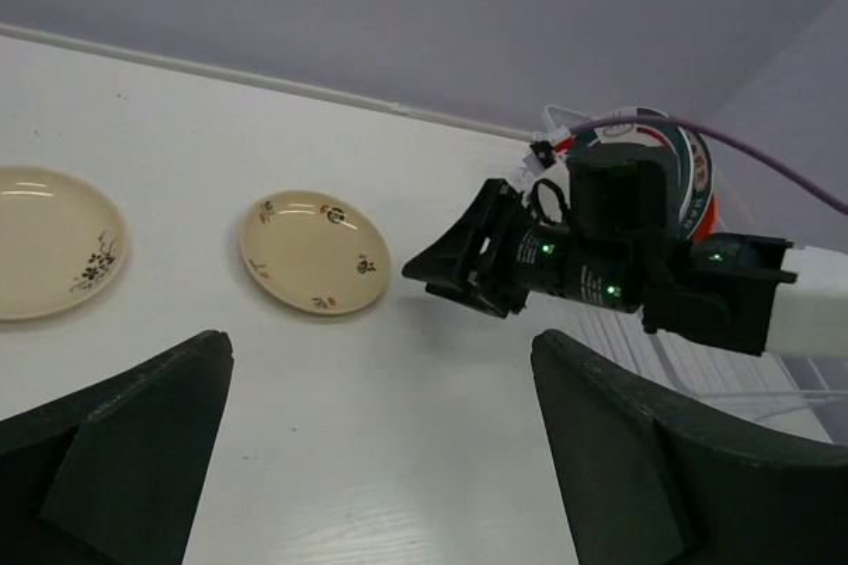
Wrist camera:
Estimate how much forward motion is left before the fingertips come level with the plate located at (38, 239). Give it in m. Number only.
0.218
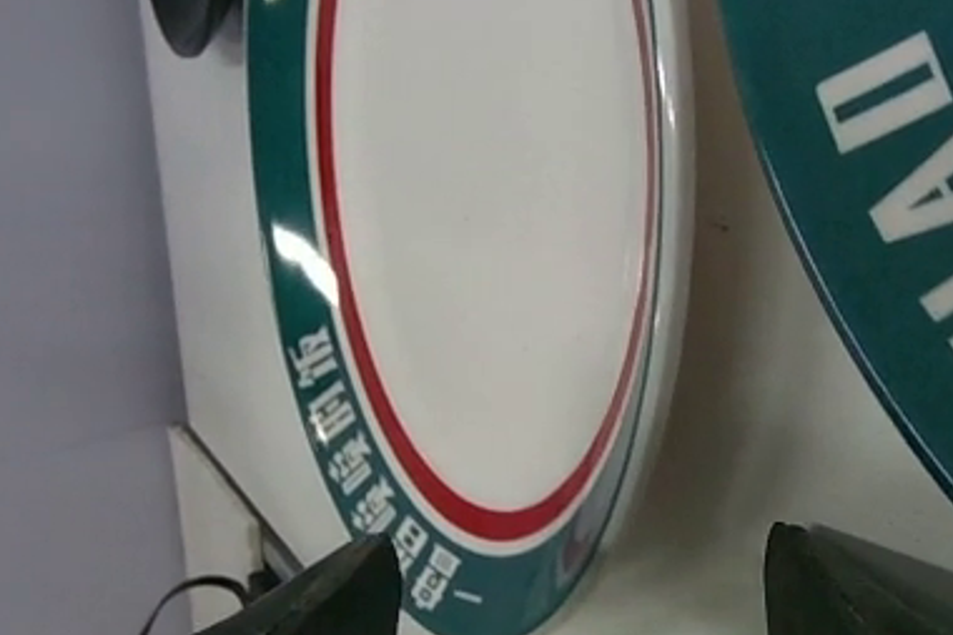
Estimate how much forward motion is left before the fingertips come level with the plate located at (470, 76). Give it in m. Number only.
0.112
